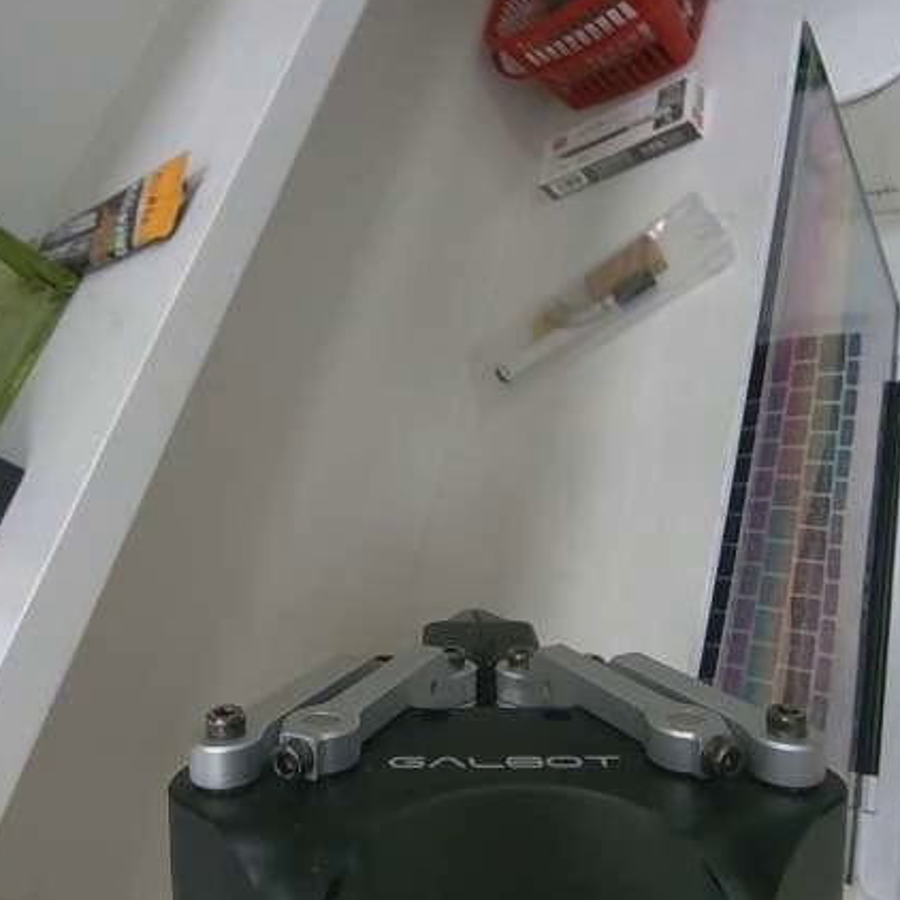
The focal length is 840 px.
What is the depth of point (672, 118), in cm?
67.1
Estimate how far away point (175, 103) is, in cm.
38.8
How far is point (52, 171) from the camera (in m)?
0.479
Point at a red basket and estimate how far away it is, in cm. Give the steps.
Pixel: (623, 35)
Edges: (489, 13), (702, 13)
Size in pixels = 702 - 489 = 213 px
Actual size: about 19.0 cm
Distance from the camera = focal length * actual size / size in pixels = 840 * 19.0 / 213 = 74.9 cm
